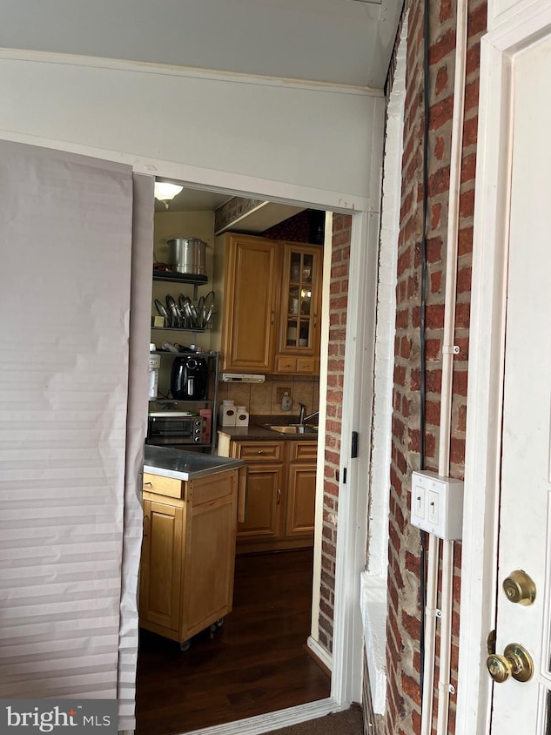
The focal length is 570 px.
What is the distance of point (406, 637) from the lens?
1.45m

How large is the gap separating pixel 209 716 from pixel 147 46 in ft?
8.55

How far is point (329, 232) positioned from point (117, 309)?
4.46 feet

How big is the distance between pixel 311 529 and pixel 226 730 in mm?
2493

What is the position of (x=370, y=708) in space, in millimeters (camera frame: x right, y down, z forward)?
(352, 1265, 2102)

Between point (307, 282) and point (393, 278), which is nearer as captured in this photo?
point (393, 278)

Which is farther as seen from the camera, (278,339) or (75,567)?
(278,339)

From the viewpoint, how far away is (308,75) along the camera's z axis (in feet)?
7.36

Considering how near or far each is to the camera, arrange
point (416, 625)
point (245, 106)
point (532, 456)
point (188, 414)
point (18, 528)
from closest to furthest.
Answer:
point (532, 456), point (416, 625), point (18, 528), point (245, 106), point (188, 414)

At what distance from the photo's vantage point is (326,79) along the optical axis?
90.5 inches

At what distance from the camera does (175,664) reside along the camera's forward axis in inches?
110

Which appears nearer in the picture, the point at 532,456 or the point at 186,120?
the point at 532,456

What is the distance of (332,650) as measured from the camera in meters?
2.76

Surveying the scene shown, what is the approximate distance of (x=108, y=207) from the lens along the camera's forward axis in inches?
77.1

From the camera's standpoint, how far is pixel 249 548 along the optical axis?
4.56m

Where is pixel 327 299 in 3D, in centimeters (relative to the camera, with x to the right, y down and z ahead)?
(27, -35, 294)

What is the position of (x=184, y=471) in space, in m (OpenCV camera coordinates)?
(-0.46, 0.52, 2.82)

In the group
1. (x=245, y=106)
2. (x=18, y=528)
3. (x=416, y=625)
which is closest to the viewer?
(x=416, y=625)

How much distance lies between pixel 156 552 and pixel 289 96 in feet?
7.33

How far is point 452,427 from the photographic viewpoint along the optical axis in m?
1.28

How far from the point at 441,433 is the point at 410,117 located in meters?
0.99

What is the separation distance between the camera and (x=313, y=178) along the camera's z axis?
91.6 inches

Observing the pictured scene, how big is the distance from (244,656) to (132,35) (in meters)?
2.81
